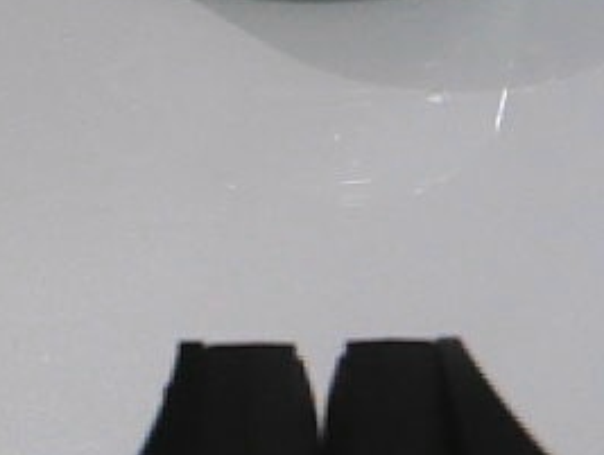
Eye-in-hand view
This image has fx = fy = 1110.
**distance camera pixel (x=539, y=370)
Roughly is fine. Reply in plain English.**
Seen from the camera, pixel (x=539, y=370) lies at a depth of 0.41 metres.

**distance camera pixel (x=12, y=96)
Roughly is fine. Reply in plain English.**
Seen from the camera, pixel (x=12, y=96) lies at a depth of 0.54 metres.

**distance camera pixel (x=247, y=422)
Roughly is fine. Reply in plain English.**
Seen from the camera, pixel (x=247, y=422) lies at a depth of 0.10 metres.

**distance camera pixel (x=335, y=150)
Roughly is fine. Reply in plain English.**
Seen from the camera, pixel (x=335, y=150) lies at a depth of 0.50 metres.

**distance camera pixel (x=496, y=28)
Roughly is fine. Reply in plain English.**
Seen from the camera, pixel (x=496, y=28) lies at a depth of 0.58 metres.

**distance camera pixel (x=261, y=161)
Roughly is fine. Reply in plain English.**
Seen from the camera, pixel (x=261, y=161) lies at a depth of 0.49 metres.

